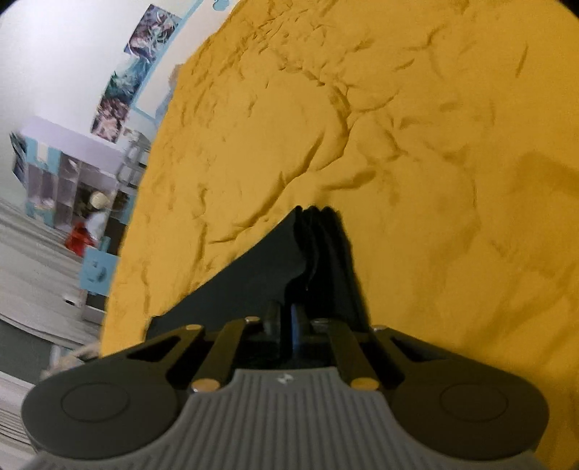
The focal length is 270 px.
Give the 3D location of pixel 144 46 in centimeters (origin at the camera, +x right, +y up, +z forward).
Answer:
(-99.7, 137.6, 131.8)

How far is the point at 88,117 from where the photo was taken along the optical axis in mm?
1647

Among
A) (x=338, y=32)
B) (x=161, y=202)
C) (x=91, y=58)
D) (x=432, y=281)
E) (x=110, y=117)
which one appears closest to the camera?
(x=432, y=281)

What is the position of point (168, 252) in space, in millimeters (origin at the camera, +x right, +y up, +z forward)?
(-291, -23, 621)

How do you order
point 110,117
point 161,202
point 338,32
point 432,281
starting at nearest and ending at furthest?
point 432,281, point 338,32, point 161,202, point 110,117

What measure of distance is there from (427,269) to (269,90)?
1.587 feet

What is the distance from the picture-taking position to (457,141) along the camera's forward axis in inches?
5.90

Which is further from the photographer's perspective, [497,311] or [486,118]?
[486,118]

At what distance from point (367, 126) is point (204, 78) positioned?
1.234 m

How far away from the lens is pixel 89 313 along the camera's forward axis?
1.997 metres

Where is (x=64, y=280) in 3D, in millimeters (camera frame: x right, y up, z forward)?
(-2340, -395, 2104)

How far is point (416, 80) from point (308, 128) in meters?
0.149

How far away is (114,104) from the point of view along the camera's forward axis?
1633 mm

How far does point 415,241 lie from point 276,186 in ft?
0.655

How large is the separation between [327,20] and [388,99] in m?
0.426

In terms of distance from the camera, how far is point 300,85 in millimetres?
377

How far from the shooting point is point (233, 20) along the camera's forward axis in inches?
39.31

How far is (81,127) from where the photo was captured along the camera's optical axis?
1.699m

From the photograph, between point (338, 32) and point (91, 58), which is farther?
point (91, 58)

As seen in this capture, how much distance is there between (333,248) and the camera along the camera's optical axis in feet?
0.589

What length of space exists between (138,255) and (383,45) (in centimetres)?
96.0

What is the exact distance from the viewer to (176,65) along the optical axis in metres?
1.466

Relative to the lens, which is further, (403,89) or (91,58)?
(91,58)
